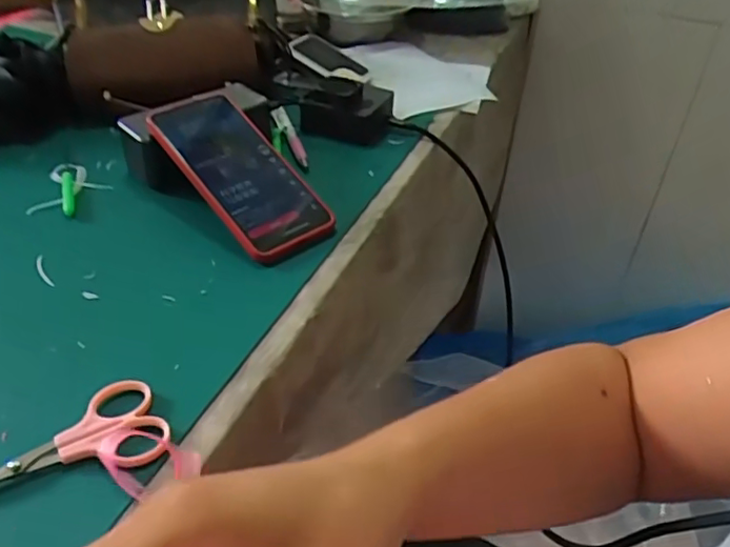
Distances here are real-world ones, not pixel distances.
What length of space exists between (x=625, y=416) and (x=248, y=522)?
0.226 meters

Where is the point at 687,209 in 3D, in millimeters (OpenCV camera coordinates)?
(613, -121, 1218)

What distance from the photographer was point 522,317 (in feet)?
5.079

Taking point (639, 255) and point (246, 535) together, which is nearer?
point (246, 535)

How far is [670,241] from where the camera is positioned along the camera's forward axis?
126.4 cm

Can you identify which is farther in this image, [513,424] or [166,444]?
[166,444]

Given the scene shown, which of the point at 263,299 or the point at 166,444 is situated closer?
the point at 166,444

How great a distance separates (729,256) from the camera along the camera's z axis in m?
1.304

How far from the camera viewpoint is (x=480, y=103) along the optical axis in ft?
2.378

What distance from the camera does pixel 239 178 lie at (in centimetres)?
51.1

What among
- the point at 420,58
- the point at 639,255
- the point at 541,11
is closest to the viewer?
the point at 420,58

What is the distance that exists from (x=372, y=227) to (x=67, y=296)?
9.17 inches

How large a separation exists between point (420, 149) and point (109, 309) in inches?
13.10

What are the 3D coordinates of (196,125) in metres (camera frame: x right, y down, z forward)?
(-0.137, -0.120, 0.521)

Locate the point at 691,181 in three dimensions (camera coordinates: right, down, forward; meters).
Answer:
(0.603, -0.170, 1.183)

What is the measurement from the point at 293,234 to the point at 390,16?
1.449 feet

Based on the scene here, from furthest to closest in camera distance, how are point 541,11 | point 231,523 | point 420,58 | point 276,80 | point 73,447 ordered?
point 541,11 → point 420,58 → point 276,80 → point 73,447 → point 231,523

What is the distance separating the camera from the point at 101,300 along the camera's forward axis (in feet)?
1.457

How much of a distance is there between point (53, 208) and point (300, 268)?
8.45 inches

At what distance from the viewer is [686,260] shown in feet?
4.253

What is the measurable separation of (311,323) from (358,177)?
0.611ft

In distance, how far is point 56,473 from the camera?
33.5cm

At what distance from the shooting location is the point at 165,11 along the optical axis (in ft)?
2.074
